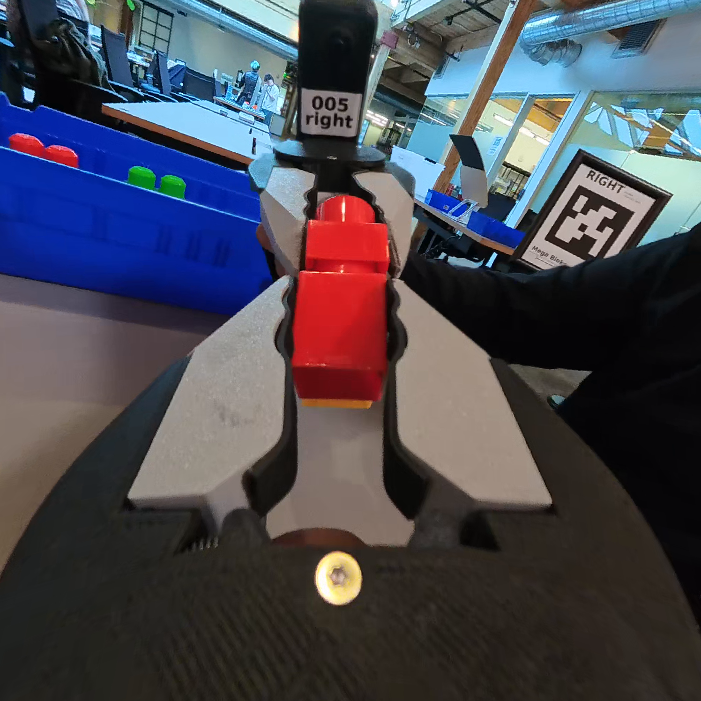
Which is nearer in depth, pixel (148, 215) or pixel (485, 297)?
pixel (148, 215)

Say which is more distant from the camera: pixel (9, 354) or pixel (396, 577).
pixel (9, 354)

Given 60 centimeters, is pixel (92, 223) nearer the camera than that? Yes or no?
yes

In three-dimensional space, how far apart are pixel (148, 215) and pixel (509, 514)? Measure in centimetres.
~31.2 centimeters

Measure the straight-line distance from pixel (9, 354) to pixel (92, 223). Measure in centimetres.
~11.1 centimeters

